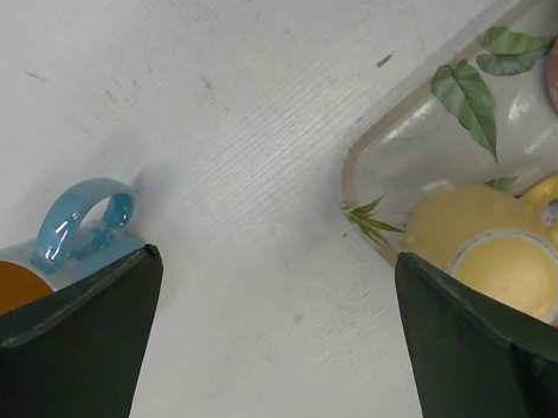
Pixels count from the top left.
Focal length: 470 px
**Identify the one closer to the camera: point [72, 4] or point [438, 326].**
point [438, 326]

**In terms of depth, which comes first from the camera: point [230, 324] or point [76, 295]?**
point [76, 295]

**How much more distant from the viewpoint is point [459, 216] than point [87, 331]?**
about 147 millimeters

